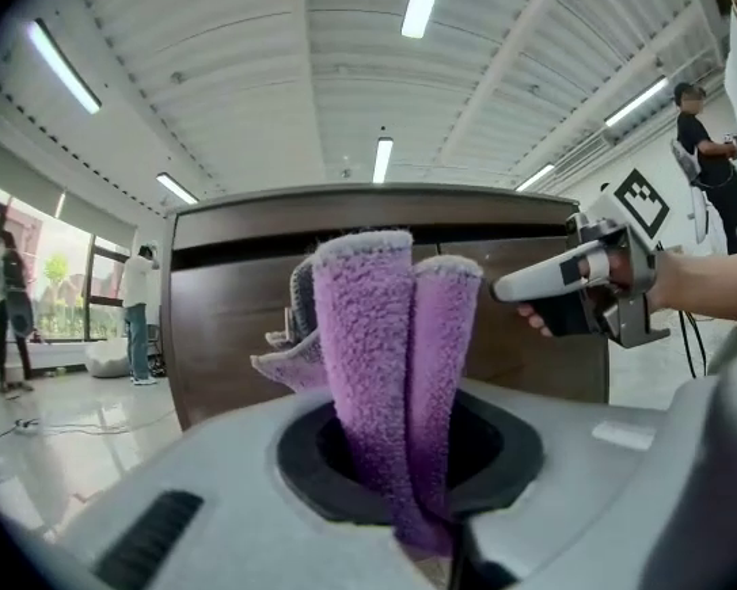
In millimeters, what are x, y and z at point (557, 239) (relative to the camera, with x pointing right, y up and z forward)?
(337, 95, 269)

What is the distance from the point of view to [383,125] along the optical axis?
2.20 m

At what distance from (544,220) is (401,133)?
298.2cm

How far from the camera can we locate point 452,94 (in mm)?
1645

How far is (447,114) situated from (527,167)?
7.078 ft

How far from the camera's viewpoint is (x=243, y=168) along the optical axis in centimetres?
268.8

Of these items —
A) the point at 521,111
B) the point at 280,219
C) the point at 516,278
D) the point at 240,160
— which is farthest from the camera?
the point at 240,160

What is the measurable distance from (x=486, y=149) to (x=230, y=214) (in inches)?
154.84

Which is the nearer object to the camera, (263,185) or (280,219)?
(280,219)

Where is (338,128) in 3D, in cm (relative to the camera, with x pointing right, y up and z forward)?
(-45.9, 216.7, 220.9)

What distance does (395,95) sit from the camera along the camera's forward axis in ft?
5.68

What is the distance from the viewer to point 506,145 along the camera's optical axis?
2.42 m

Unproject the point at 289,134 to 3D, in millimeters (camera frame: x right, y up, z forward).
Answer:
(-1112, 2073, 2212)

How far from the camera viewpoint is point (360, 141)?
248.8cm

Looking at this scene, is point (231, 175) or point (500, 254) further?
point (231, 175)

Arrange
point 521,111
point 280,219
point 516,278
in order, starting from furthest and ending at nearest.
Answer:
point 521,111
point 280,219
point 516,278

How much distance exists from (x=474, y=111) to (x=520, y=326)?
296.4cm

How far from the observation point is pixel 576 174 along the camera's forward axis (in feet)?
8.06

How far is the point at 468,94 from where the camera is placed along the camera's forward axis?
5.282 feet

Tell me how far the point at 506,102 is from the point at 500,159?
1.34 meters

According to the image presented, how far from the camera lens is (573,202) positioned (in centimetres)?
28.2

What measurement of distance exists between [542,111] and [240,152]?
438.4cm

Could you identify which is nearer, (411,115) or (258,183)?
(411,115)
